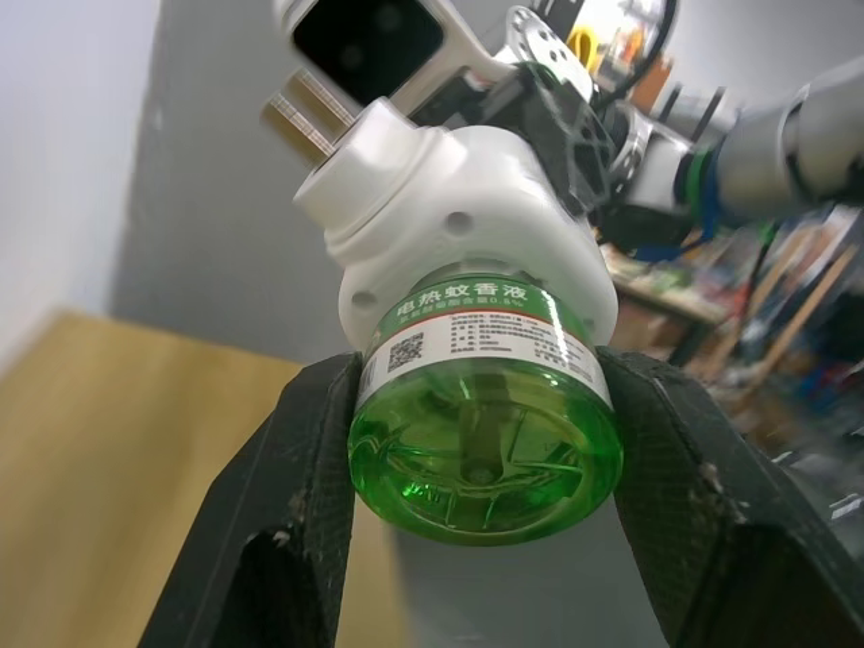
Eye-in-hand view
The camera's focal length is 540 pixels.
- How much distance separates the camera from the green liquid bottle? Roughly is fine. Tell me briefly.
- The camera is separated from the green liquid bottle by 77mm.
- How wide does the hand have to open to take the green liquid bottle? Roughly is fine. Tell me briefly.
- The true width of the green liquid bottle is 37mm.
